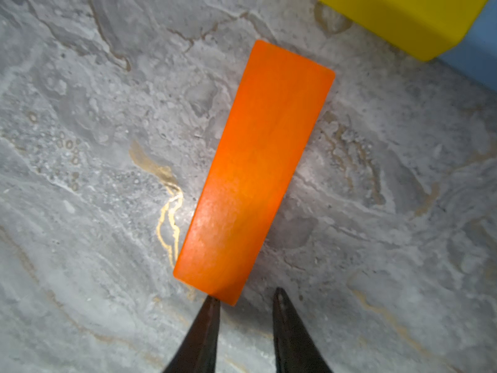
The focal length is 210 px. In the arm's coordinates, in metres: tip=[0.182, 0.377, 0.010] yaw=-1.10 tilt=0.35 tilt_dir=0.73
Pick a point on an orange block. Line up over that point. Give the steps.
Orange block: pixel (259, 167)
Spot straight below the gripper: (251, 298)
Error right in the picture ≈ 0.004 m
Error up in the picture ≈ 0.058 m
Picture right, in the arm's axes = (cos(yaw), sin(yaw)) = (cos(-1.10), sin(-1.10)) = (0.454, -0.891)
Picture up, in the arm's axes = (-sin(yaw), cos(yaw)) = (0.891, 0.454)
Move = error right × picture right + error up × picture up = 0.004 × (0.454, -0.891) + 0.058 × (0.891, 0.454) = (0.053, 0.023) m
Target = tip + move = (0.182, 0.377) + (0.053, 0.023) = (0.235, 0.400) m
Distance to move = √(0.053² + 0.023²) = 0.058 m
Lined up before moving (within 0.02 m)? 0.058 ≥ 0.02, so no
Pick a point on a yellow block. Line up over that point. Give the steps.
Yellow block: pixel (411, 29)
Spot straight below the gripper: (251, 298)
Error right in the picture ≈ 0.052 m
Error up in the picture ≈ 0.099 m
Picture right, in the arm's axes = (cos(yaw), sin(yaw)) = (cos(-1.10), sin(-1.10)) = (0.454, -0.891)
Picture up, in the arm's axes = (-sin(yaw), cos(yaw)) = (0.891, 0.454)
Move = error right × picture right + error up × picture up = 0.052 × (0.454, -0.891) + 0.099 × (0.891, 0.454) = (0.112, -0.001) m
Target = tip + move = (0.182, 0.377) + (0.112, -0.001) = (0.294, 0.376) m
Distance to move = √(0.112² + (-0.001)²) = 0.112 m
Lined up before moving (within 0.02 m)? 0.112 ≥ 0.02, so no
